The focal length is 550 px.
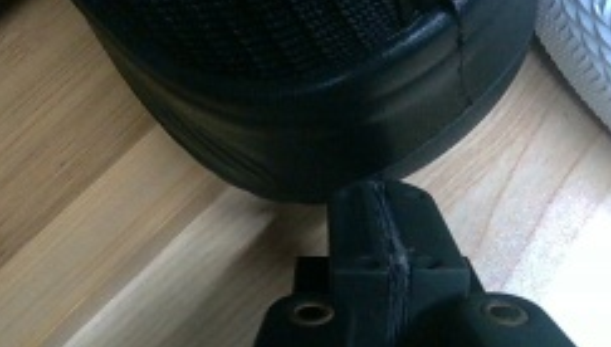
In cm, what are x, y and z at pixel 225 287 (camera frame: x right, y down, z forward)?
(-1.9, 2.7, 12.6)

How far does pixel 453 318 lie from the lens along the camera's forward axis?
0.240ft

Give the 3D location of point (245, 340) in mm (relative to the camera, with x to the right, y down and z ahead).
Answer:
(-14, 38, 122)

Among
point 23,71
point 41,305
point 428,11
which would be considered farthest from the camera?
point 23,71

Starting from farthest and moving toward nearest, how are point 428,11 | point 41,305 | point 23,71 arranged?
point 23,71 > point 41,305 > point 428,11

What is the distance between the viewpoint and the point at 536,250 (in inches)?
4.82

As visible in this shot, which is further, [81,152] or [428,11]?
[81,152]

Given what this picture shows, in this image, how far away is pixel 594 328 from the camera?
0.116 meters

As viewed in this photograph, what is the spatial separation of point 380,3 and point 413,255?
0.036m

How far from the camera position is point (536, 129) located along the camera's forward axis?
0.429 feet

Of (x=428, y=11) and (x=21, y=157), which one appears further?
(x=21, y=157)

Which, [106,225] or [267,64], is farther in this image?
[106,225]

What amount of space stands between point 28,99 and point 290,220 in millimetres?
73

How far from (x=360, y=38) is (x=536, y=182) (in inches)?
2.77

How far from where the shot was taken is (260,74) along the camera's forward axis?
83mm

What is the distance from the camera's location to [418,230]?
0.085 m

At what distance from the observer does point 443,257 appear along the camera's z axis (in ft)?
0.255

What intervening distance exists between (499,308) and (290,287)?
0.061 metres

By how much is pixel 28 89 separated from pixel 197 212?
54 millimetres

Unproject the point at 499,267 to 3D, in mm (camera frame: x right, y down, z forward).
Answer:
(44, 22, 122)

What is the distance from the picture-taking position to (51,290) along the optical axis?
12.1 cm

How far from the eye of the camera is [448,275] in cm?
7.5

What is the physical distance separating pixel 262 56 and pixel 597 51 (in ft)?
0.256
